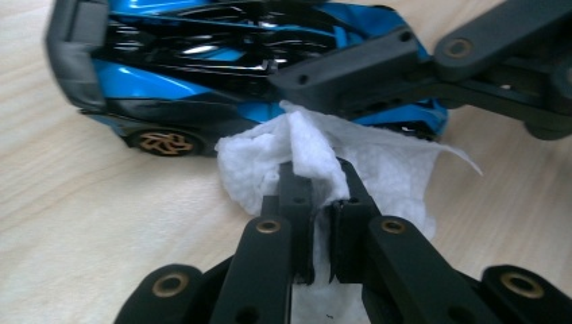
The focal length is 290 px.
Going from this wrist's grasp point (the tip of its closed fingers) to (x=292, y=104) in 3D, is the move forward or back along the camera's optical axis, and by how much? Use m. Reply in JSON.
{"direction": "back", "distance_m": 0.034}

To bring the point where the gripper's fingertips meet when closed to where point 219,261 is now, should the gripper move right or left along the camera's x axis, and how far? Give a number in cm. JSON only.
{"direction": "left", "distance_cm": 3.3}

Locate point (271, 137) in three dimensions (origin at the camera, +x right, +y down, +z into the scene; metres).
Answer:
(-0.004, -0.007, 0.083)

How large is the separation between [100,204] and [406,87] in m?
0.10

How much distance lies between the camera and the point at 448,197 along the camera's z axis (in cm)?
13.2

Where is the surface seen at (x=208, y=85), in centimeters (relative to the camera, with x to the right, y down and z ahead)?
(-2.5, -2.5, 9.5)

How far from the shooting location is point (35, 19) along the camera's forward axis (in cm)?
11.8

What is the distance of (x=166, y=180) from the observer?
0.350 ft

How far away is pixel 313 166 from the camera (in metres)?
0.07

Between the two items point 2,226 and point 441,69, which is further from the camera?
point 2,226

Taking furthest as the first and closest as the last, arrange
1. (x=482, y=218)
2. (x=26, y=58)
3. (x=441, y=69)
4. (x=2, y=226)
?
1. (x=482, y=218)
2. (x=26, y=58)
3. (x=2, y=226)
4. (x=441, y=69)

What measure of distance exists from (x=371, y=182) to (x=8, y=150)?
0.402 ft

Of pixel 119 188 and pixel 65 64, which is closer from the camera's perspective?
pixel 65 64

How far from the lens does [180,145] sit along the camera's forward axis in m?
0.10

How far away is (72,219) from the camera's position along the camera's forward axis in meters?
0.10

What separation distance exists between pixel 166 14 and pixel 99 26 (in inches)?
0.87

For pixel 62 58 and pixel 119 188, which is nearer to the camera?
pixel 62 58

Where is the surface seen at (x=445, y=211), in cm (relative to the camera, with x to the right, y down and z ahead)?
(7.1, 2.2, 12.9)

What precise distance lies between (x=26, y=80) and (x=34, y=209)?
1.99 inches

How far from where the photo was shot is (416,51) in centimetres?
6.8

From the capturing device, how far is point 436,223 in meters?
0.13

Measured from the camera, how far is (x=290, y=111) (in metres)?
0.08

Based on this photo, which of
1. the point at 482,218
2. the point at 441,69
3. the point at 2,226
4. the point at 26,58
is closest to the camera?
the point at 441,69

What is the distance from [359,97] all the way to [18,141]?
0.11 metres

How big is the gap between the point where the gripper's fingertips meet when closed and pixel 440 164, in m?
0.07

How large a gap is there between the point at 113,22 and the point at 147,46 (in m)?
0.01

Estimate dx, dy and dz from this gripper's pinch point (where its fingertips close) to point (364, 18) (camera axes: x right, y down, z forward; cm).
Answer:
(2.5, -7.0, 1.4)
